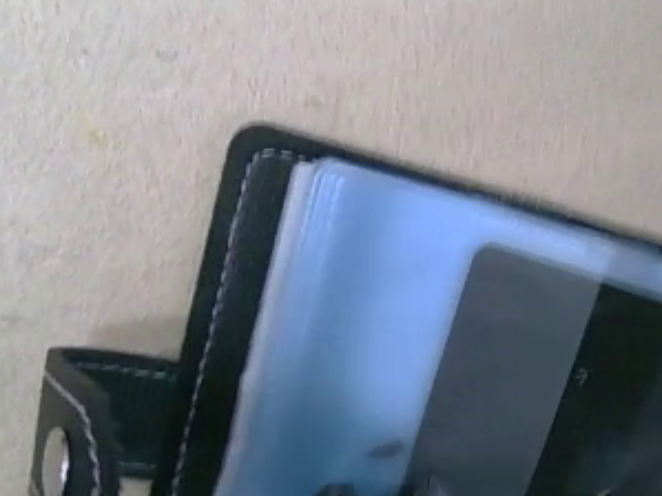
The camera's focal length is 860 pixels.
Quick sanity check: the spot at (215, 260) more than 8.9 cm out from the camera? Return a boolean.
true
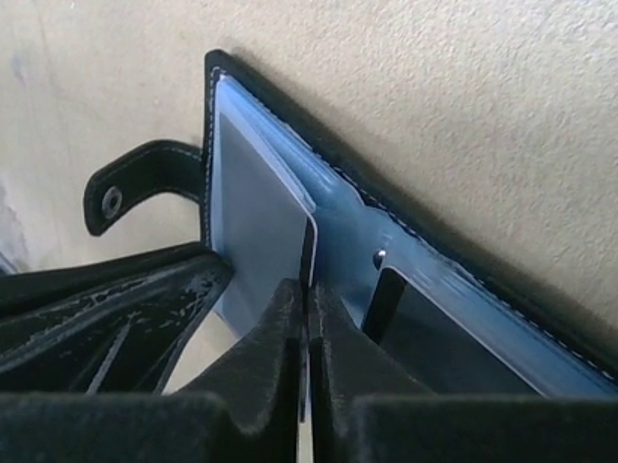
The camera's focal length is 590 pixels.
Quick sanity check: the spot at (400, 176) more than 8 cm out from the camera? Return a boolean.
true
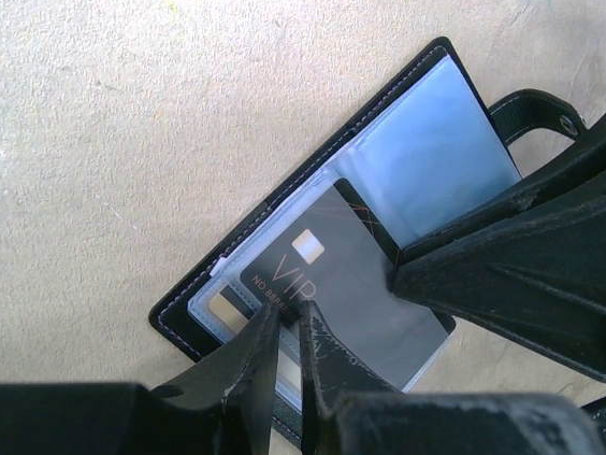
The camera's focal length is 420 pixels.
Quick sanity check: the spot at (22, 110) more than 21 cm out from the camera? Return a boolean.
false
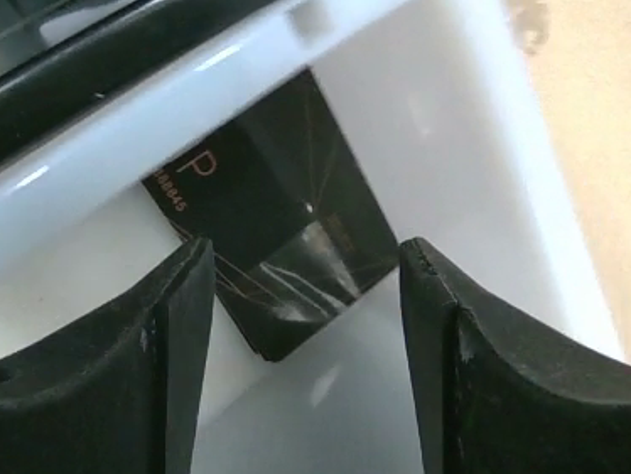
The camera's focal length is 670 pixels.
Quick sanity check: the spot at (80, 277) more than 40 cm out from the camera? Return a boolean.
false
